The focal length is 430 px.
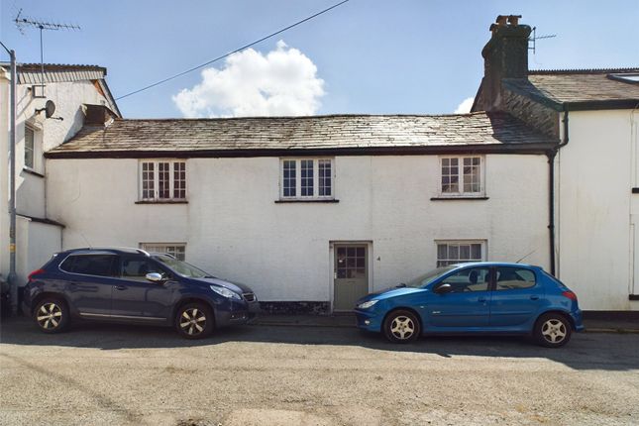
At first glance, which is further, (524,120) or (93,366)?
(524,120)

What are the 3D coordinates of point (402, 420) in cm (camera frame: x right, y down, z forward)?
(86, 215, 440)

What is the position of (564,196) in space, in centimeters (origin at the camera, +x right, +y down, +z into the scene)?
(625, -42, 1088)

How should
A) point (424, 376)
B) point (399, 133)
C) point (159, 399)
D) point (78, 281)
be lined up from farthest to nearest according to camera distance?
point (399, 133), point (78, 281), point (424, 376), point (159, 399)

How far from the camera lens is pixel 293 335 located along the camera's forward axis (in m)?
8.55

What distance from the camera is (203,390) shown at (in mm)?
5160

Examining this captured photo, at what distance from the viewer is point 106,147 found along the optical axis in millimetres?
11875

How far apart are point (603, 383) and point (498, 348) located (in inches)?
80.8

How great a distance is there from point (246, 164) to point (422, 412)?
817 centimetres

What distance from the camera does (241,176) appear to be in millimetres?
11320

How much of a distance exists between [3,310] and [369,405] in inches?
360

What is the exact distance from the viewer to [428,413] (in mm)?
4578

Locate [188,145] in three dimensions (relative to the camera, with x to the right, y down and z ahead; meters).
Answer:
(-3.63, -1.89, 11.84)

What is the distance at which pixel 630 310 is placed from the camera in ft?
34.8

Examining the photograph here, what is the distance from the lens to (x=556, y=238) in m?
10.8

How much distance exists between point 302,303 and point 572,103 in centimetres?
858

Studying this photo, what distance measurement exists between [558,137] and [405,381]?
334 inches

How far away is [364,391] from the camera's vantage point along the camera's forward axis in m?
5.21

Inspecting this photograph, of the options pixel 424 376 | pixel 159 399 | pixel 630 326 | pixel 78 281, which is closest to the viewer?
pixel 159 399

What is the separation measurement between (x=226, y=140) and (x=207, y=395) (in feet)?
27.6

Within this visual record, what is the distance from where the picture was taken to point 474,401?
4938mm

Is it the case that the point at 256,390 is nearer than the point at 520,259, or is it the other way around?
the point at 256,390
